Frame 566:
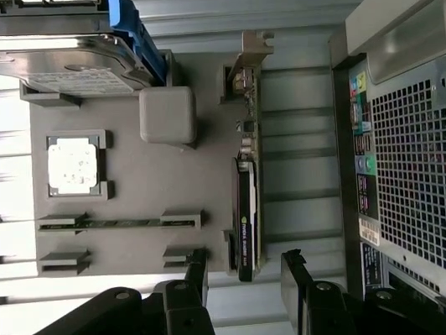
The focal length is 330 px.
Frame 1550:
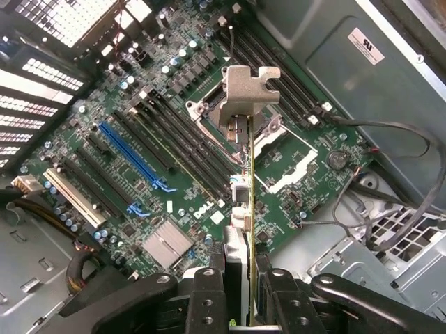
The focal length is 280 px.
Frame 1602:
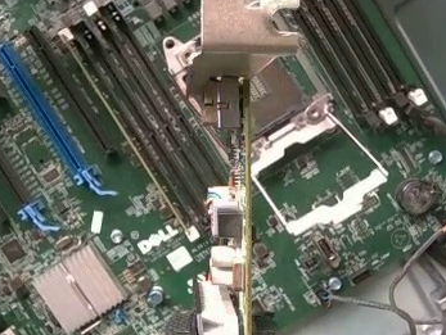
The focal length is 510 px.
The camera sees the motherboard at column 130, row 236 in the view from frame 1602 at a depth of 31.6 cm.
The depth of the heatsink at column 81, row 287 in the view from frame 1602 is 30.4 cm.
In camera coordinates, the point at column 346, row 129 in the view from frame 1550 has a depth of 31.3 cm.
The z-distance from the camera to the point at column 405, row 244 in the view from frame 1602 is 32.6 cm.
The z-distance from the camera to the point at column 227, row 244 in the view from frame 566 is 28.5 cm.
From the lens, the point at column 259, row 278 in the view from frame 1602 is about 32.2 cm away.
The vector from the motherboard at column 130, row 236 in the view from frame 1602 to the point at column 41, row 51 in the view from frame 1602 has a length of 12.6 cm.
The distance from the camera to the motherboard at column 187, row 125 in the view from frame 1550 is 31.0 cm.
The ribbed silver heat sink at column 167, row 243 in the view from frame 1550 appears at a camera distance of 31.4 cm.
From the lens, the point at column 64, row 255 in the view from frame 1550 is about 29.5 cm away.
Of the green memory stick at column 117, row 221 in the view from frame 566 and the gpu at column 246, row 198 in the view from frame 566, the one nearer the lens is the gpu.
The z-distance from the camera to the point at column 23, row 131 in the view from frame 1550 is 28.5 cm.
